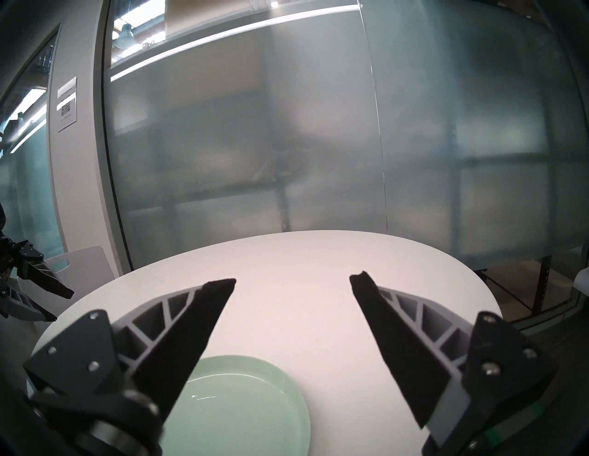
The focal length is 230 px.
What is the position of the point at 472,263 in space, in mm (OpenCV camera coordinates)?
(829, 186, 919)

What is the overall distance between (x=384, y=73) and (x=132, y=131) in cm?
121.1

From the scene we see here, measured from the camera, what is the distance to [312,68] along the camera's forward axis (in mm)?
867

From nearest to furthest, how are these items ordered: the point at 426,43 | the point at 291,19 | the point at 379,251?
1. the point at 379,251
2. the point at 426,43
3. the point at 291,19

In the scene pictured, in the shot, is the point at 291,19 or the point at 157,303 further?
the point at 291,19

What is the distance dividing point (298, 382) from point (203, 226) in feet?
3.240

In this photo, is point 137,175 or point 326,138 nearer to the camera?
point 326,138

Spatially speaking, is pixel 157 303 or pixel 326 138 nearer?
pixel 157 303

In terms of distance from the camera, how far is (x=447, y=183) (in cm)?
87.1

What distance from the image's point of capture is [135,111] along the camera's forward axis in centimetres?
101.2

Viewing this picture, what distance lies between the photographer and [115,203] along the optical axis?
3.631ft

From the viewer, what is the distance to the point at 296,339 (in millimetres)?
287

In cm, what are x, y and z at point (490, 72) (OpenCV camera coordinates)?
(86.1, -65.3, 74.1)

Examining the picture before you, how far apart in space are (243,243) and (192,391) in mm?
634

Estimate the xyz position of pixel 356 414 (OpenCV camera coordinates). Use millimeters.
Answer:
(57, 170, 172)

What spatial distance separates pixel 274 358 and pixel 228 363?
5.6 centimetres

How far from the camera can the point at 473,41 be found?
724 mm

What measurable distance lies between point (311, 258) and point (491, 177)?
35.03 inches

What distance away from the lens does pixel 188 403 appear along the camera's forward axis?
19.9 cm

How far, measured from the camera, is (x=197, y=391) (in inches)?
8.51

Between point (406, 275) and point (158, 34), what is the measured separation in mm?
1498

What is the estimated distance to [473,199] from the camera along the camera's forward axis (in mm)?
866

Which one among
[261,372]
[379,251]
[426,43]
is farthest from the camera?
[426,43]
